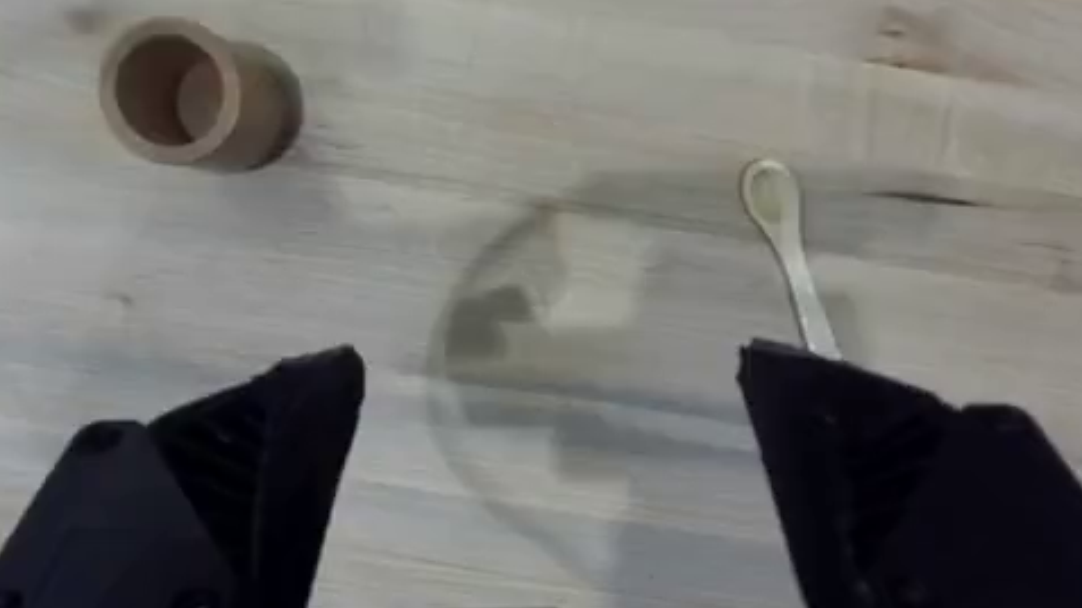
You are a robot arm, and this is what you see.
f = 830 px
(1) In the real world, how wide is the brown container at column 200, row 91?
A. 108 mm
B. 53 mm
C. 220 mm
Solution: B. 53 mm
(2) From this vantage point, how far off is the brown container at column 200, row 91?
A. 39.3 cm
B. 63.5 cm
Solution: A. 39.3 cm
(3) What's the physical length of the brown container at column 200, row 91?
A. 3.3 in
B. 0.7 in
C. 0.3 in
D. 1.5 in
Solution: A. 3.3 in
